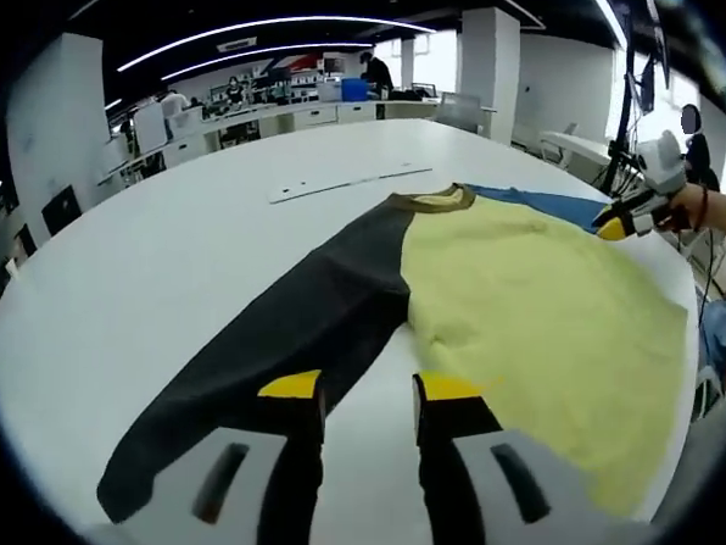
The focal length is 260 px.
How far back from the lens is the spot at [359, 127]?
78.8 centimetres.
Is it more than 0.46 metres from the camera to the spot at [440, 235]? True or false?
False.
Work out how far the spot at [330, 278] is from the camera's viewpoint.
22.3 centimetres.
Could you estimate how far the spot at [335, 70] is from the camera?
392.6 centimetres.
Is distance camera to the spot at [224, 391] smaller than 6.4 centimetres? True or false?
False.
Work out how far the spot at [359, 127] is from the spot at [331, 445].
89.5 centimetres.
